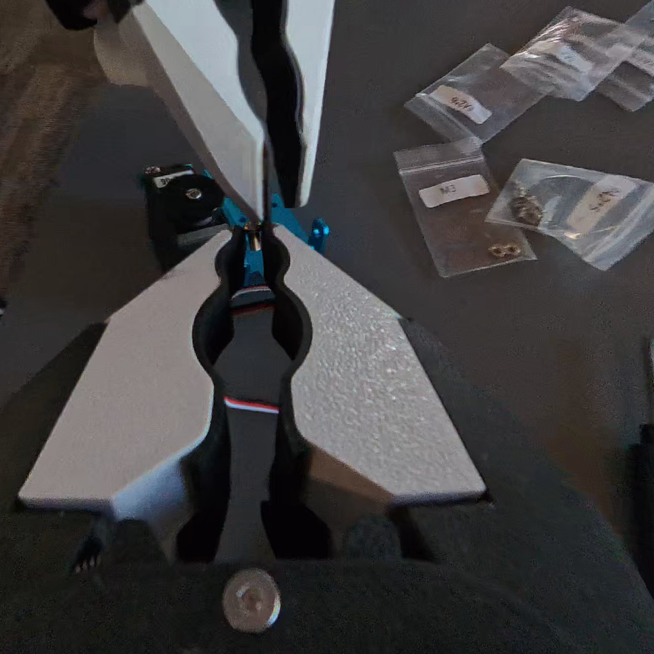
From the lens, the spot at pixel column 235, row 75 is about 11.3 cm away.
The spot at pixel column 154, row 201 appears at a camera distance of 16.3 cm.
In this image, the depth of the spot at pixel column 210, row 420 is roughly 7.5 cm.
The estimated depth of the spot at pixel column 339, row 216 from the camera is 21.3 cm.
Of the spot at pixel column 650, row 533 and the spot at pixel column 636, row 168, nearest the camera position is the spot at pixel column 650, row 533.
